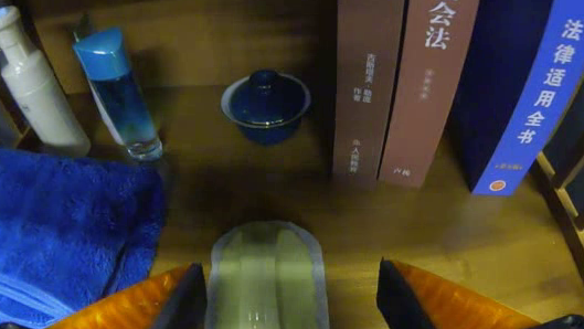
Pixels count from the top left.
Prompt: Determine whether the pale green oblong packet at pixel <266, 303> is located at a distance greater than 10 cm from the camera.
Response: Yep

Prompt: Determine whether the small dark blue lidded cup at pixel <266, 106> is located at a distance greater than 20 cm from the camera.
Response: Yep

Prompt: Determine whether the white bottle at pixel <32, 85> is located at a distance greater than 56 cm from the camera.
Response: Nope

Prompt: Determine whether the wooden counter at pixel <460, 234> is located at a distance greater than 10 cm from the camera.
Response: Yep

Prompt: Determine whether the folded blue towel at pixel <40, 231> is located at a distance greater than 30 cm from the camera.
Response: Nope

